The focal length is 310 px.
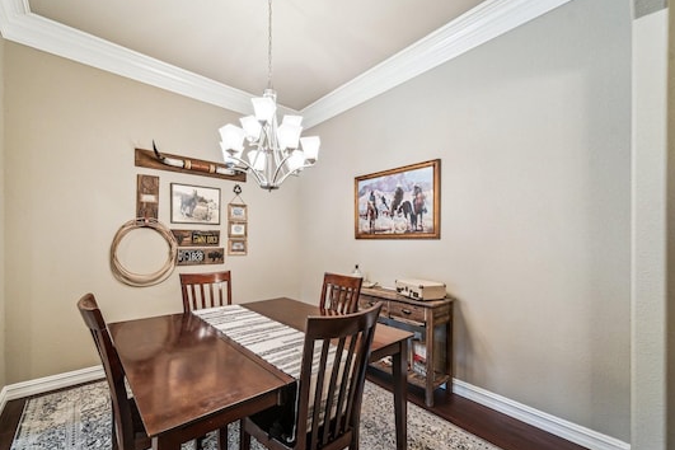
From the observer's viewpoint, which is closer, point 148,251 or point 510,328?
point 510,328

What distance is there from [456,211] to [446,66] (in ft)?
3.94

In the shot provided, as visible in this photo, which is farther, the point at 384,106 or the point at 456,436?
the point at 384,106

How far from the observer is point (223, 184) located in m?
3.38

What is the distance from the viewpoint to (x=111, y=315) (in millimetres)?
2603

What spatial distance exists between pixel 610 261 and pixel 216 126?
3522 millimetres

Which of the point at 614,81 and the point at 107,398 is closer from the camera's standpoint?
the point at 614,81

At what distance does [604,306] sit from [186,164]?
3474 millimetres

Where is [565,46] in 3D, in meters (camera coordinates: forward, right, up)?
(2.04, 1.41, 1.11)

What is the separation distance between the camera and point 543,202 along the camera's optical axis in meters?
2.07

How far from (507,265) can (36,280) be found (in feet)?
11.7

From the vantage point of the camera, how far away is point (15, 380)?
217 centimetres

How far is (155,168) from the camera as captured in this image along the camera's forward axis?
2890 millimetres

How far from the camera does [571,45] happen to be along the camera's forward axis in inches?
79.2

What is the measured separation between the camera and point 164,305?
2896 mm

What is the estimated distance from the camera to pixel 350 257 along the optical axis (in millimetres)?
3333

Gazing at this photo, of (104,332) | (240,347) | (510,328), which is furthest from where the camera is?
(510,328)

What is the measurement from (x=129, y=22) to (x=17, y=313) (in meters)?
2.40

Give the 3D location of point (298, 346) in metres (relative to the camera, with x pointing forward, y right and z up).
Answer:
(1.53, -0.21, -0.62)

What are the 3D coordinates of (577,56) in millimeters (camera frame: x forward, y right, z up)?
(1982, 1452, 1017)

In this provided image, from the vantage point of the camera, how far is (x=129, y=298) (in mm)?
2699

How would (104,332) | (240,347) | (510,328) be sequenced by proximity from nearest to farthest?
1. (104,332)
2. (240,347)
3. (510,328)

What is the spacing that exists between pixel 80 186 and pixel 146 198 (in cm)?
50
